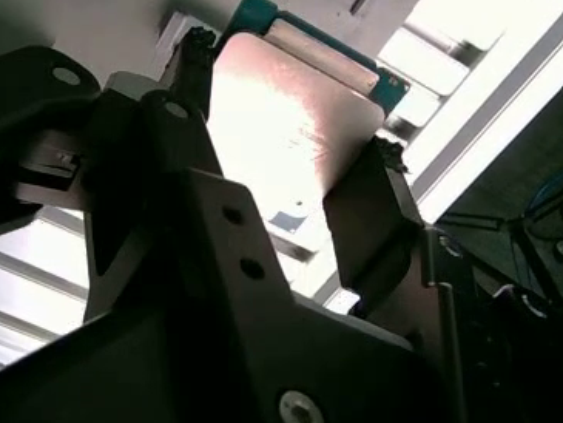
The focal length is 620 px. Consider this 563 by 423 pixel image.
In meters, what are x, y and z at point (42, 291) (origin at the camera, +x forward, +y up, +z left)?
(0.310, -0.041, 0.123)

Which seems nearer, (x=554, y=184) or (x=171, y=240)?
(x=171, y=240)

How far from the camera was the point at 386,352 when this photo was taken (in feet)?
0.286

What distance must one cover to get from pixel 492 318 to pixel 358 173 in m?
0.056

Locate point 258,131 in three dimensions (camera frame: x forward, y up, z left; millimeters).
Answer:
(143, 19, 6)

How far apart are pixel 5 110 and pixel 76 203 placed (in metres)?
0.023

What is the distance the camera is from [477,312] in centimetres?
10.0

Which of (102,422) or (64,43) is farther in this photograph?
(64,43)

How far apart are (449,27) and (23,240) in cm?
21.4

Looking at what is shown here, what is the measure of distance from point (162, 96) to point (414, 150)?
17.7 centimetres

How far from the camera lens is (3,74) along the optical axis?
0.093 metres

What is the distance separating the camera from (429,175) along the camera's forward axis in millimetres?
275

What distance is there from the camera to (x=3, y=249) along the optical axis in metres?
0.293

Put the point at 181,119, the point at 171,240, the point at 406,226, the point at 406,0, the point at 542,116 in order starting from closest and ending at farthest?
the point at 171,240 → the point at 181,119 → the point at 406,226 → the point at 406,0 → the point at 542,116

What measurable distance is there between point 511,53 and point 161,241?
199 mm

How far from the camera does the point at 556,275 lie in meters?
1.074

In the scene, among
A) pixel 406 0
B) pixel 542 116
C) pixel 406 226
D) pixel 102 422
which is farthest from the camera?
pixel 542 116

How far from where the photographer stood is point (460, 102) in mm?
254

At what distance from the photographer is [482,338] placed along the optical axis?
0.094 m

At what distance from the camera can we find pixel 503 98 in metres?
0.253

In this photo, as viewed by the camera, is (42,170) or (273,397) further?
(42,170)

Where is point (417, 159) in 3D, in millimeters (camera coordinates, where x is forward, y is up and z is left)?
(270, 23, -59)
